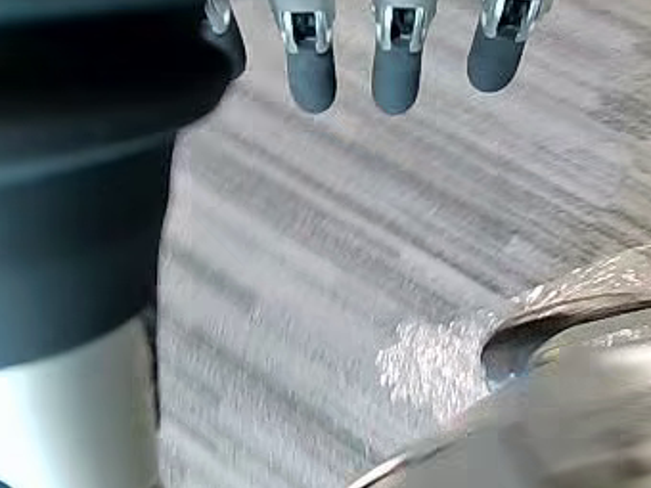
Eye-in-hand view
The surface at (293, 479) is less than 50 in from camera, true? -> yes
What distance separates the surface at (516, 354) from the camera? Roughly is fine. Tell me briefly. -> Relative to the camera, the surface at (516, 354) sits at a depth of 21 in.
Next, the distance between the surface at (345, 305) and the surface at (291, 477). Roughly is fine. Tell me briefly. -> The distance separating the surface at (345, 305) and the surface at (291, 477) is roughly 7 in.
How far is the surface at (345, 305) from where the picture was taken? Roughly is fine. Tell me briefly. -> From the lens, the surface at (345, 305) is about 23 in away.
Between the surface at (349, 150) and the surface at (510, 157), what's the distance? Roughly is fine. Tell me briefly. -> Between the surface at (349, 150) and the surface at (510, 157), the distance is 6 in.
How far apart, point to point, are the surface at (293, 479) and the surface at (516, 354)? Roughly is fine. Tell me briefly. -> The 3D distance between the surface at (293, 479) and the surface at (516, 354) comes to 10 in.
